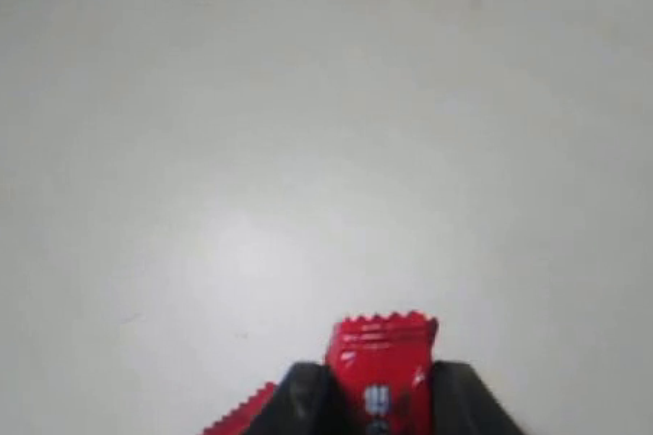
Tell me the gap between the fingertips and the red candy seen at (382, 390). approx. 14 millimeters
